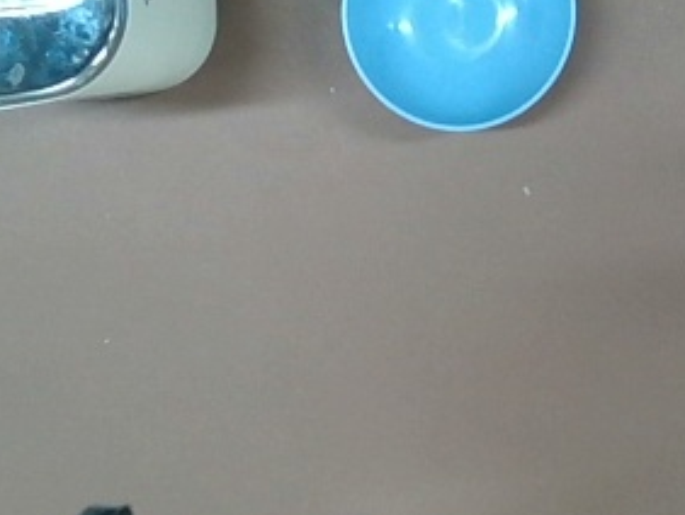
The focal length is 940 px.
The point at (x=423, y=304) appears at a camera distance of 62 cm.
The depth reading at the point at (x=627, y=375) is 61 cm.
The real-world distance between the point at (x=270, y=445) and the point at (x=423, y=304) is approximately 14 cm.
